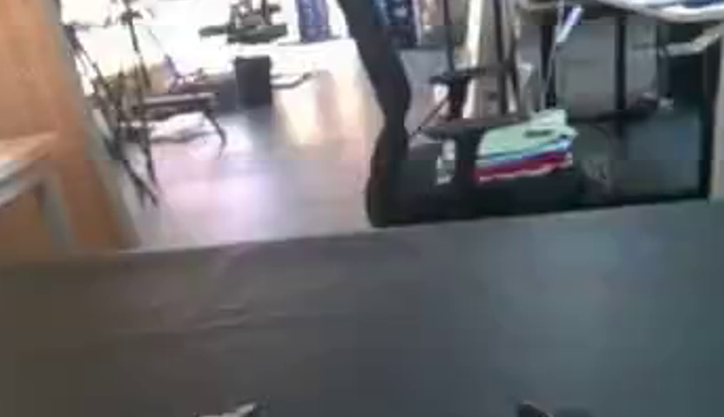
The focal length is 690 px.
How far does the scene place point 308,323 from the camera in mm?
489

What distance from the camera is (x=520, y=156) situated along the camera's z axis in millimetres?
1562

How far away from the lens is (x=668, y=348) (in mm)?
397

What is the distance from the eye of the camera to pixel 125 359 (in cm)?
48.0

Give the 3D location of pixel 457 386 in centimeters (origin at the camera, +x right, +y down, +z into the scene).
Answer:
(5.6, 10.4, 39.5)

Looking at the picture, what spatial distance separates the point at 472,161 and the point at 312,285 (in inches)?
43.15

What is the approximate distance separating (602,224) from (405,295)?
0.182 metres

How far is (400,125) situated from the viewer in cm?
174.8

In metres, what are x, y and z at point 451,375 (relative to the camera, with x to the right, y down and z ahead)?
(0.053, 0.100, 0.405)

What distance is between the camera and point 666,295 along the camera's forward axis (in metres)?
0.447

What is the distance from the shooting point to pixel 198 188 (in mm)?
3629

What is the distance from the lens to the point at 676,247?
19.88 inches

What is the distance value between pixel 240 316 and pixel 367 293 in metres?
0.096

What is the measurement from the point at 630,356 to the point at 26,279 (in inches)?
21.14

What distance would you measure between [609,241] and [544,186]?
107.7 cm

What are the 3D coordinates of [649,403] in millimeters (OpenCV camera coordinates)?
(152, 103, 356)

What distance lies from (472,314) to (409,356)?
0.061 metres

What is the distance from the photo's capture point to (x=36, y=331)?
1.771 ft
